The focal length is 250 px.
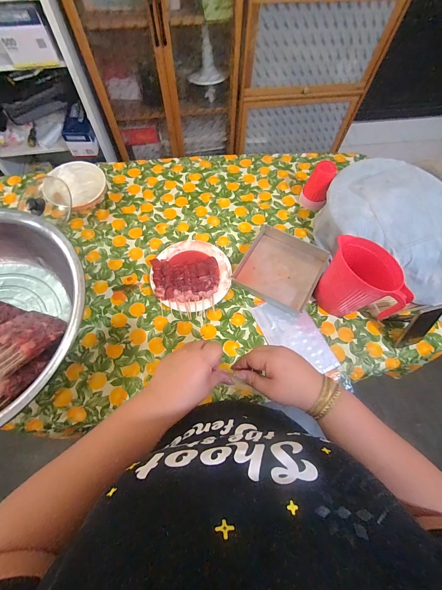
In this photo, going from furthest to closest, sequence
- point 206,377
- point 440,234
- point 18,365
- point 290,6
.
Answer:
point 290,6 > point 440,234 > point 18,365 > point 206,377

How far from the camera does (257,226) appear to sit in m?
0.894

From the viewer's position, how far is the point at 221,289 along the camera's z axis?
0.779 m

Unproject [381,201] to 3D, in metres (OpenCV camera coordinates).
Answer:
(0.460, -0.269, 0.724)

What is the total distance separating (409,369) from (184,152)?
135.7 centimetres

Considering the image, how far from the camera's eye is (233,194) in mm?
949

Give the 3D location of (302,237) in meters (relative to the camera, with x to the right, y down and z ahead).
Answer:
(0.284, -0.201, 0.877)

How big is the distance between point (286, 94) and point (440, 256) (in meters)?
0.936

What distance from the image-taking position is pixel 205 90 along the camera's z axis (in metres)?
1.094

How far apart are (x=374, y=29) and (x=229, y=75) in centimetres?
54.6

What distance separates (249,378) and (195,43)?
1.216m

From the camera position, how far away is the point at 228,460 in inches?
8.93

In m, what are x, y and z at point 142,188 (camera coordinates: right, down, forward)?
(-0.296, -0.399, 0.947)

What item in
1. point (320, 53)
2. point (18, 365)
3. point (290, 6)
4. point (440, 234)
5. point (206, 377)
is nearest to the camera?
point (206, 377)

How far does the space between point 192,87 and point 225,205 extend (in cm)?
59.6

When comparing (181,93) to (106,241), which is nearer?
(106,241)

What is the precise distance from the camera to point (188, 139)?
1.255m

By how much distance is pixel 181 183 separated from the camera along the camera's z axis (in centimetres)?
96.2

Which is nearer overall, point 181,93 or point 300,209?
point 300,209

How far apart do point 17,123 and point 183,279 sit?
1.096m

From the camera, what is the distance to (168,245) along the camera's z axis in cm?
86.3

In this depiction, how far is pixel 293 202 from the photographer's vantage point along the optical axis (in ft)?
3.086

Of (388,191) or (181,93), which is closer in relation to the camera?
(388,191)
